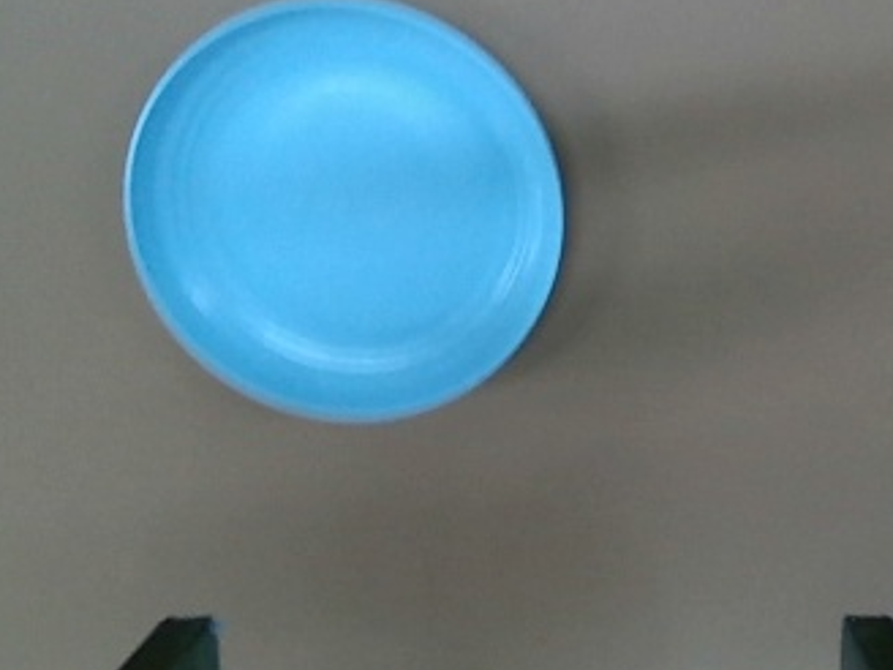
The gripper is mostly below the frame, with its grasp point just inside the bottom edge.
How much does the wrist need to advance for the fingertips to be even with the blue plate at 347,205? Approximately 336 mm
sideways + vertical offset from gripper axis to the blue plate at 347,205 108 mm to the left, 50 mm up
